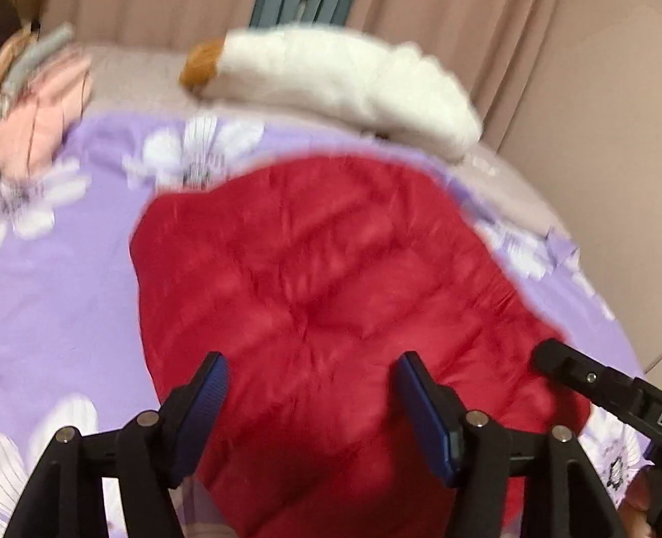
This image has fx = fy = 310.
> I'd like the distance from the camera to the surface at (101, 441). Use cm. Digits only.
6.0
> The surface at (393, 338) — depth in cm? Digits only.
13.6
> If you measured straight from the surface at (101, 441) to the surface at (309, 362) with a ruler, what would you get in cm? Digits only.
9.0
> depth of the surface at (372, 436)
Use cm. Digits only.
10.8
